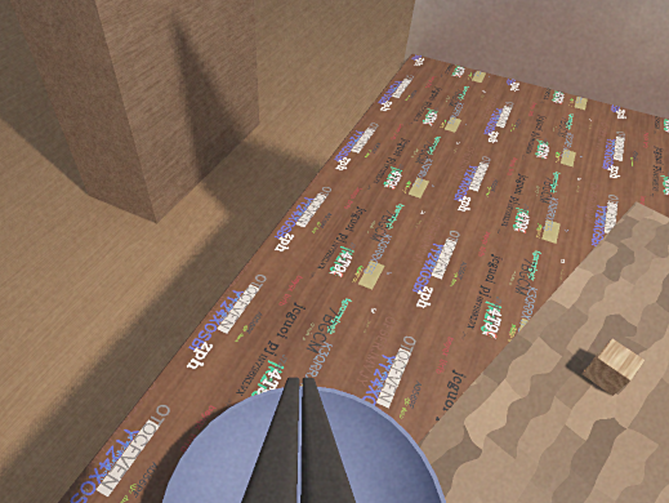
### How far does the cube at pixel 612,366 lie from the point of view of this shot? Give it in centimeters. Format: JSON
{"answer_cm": 40}

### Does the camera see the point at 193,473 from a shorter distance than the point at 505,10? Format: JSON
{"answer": true}

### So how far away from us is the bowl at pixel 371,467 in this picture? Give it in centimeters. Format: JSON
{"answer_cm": 34}

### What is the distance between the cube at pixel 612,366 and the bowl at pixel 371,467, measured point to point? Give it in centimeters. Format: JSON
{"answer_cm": 21}

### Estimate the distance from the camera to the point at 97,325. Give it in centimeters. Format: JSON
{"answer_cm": 144}

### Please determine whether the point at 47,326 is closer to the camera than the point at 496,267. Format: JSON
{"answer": false}

